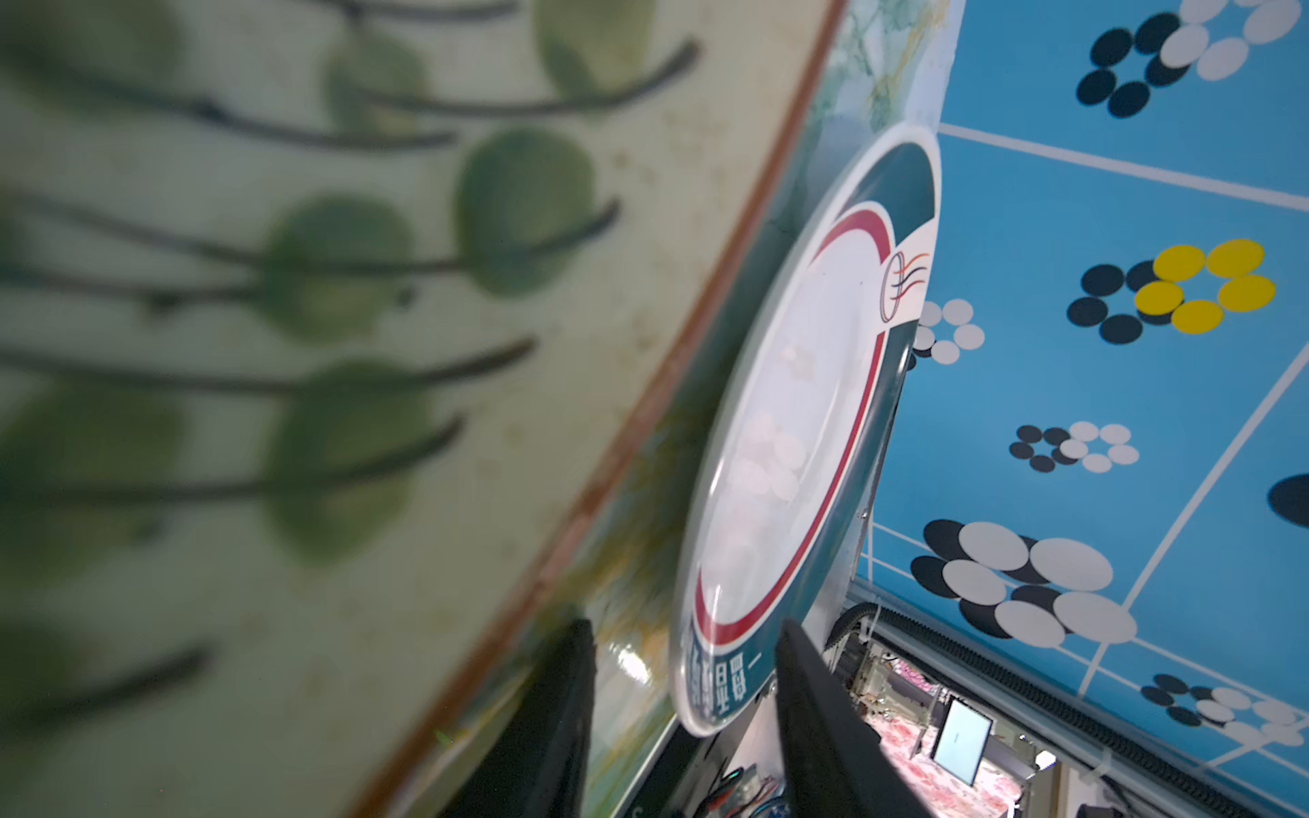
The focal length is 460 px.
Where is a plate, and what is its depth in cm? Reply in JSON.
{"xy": [757, 586], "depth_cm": 17.2}
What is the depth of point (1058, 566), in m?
0.347
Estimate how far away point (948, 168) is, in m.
0.267
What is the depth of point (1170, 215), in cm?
22.4
